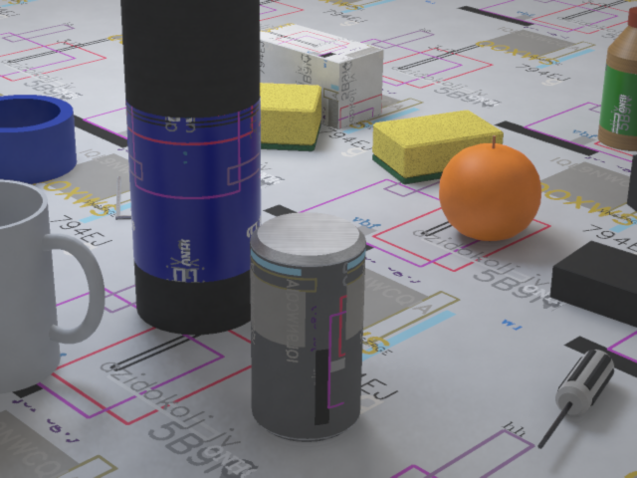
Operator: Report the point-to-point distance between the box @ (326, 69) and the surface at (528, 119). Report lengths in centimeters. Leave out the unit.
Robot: 20.8
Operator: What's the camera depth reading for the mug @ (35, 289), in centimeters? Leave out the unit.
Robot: 79.4
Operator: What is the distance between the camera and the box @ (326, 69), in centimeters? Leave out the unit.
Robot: 122.3
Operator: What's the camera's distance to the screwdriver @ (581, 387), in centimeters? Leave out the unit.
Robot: 78.3
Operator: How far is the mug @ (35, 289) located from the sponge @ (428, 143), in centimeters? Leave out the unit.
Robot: 43.0
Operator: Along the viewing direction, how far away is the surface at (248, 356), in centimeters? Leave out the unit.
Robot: 85.2
